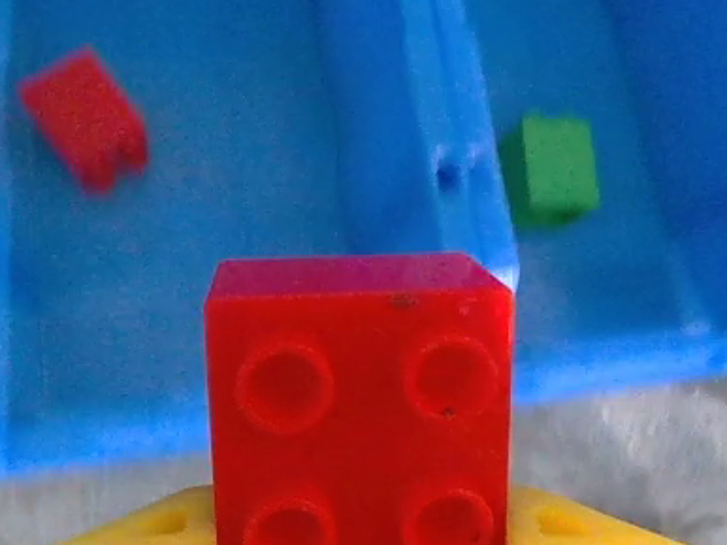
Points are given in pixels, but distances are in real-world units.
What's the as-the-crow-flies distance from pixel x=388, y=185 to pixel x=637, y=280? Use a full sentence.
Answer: Going straight from pixel x=388, y=185 to pixel x=637, y=280 covers 15.1 cm.
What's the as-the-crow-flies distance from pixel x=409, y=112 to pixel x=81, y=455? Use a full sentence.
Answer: Going straight from pixel x=409, y=112 to pixel x=81, y=455 covers 14.7 cm.
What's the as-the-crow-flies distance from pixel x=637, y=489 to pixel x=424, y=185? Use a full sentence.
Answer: Going straight from pixel x=637, y=489 to pixel x=424, y=185 covers 18.9 cm.
